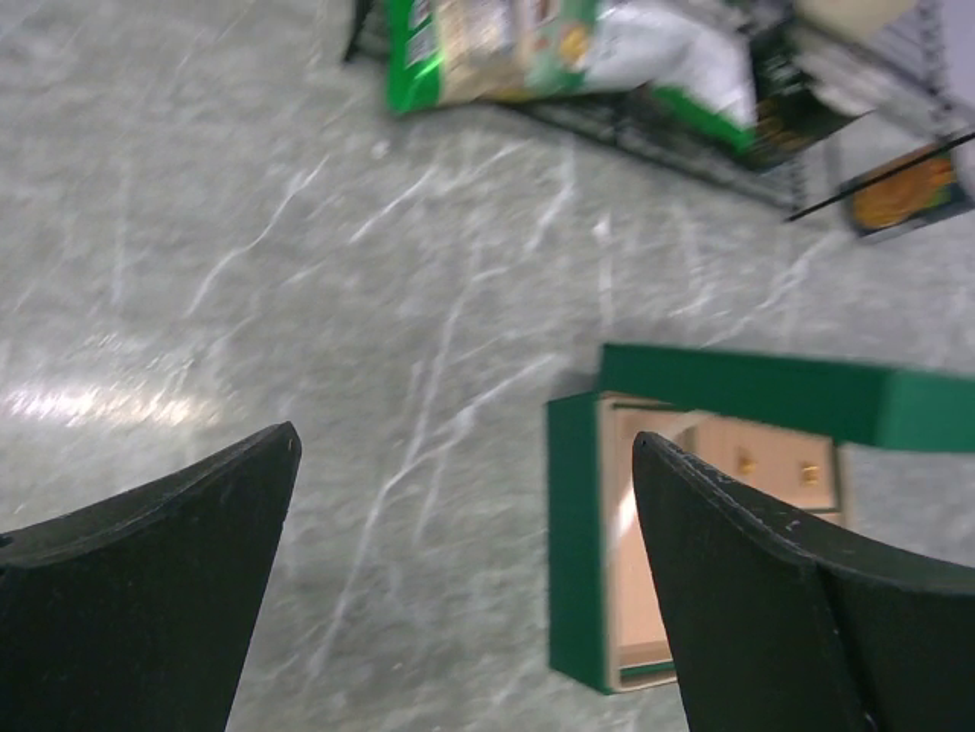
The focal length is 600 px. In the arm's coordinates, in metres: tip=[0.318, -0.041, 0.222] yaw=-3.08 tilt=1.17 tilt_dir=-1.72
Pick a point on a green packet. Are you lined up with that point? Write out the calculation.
Green packet: at (462, 52)
Spot straight below the gripper: (304, 479)
Error right in the picture ~ 0.051 m
Error up in the picture ~ 0.236 m
Picture right, in the arm's axes = (cos(yaw), sin(yaw)) = (cos(-3.08), sin(-3.08)) = (-0.998, -0.062)
Picture up, in the arm's axes = (-sin(yaw), cos(yaw)) = (0.062, -0.998)
Move = error right * picture right + error up * picture up = 0.051 * (-0.998, -0.062) + 0.236 * (0.062, -0.998) = (-0.036, -0.239) m
Target = tip + move = (0.318, -0.041) + (-0.036, -0.239) = (0.282, -0.280) m
Length of the move = sqrt((-0.036)**2 + (-0.239)**2) = 0.242 m
Lined up (within 0.02 m)? 0.242 >= 0.02, so no
